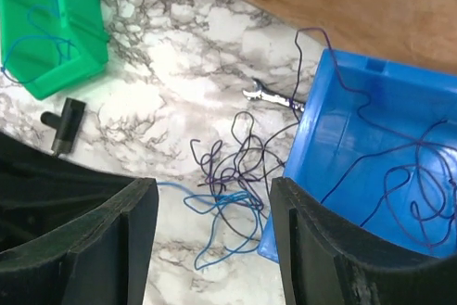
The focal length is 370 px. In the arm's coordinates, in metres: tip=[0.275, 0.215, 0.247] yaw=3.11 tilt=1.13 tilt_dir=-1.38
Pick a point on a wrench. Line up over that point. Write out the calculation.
Wrench: pixel (260, 93)
Spot straight below the gripper: (322, 201)
Gap right in the picture ≈ -0.059 m
Gap up in the picture ≈ 0.116 m
Picture right, in the arm's axes = (cos(yaw), sin(yaw)) = (cos(3.11), sin(3.11)) = (-1.000, 0.032)
Picture up, in the arm's axes = (-sin(yaw), cos(yaw)) = (-0.032, -1.000)
Move = gap right * picture right + gap up * picture up = -0.059 * (-1.000, 0.032) + 0.116 * (-0.032, -1.000) = (0.055, -0.118) m
Target = tip + move = (0.275, 0.215) + (0.055, -0.118) = (0.330, 0.097) m
Distance to move = sqrt(0.055^2 + (-0.118)^2) = 0.130 m
Already lined up (within 0.02 m)? 0.130 >= 0.02, so no
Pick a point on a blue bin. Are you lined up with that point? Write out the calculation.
Blue bin: pixel (412, 98)
Spot straight below the gripper: (322, 201)
Gap right in the picture ≈ 0.084 m
Gap up in the picture ≈ 0.068 m
Picture right, in the arm's axes = (cos(yaw), sin(yaw)) = (cos(3.11), sin(3.11)) = (-1.000, 0.032)
Picture up, in the arm's axes = (-sin(yaw), cos(yaw)) = (-0.032, -1.000)
Move = gap right * picture right + gap up * picture up = 0.084 * (-1.000, 0.032) + 0.068 * (-0.032, -1.000) = (-0.086, -0.065) m
Target = tip + move = (0.275, 0.215) + (-0.086, -0.065) = (0.189, 0.150) m
Distance to move = sqrt((-0.086)^2 + (-0.065)^2) = 0.108 m
Lined up (within 0.02 m)? 0.108 >= 0.02, so no
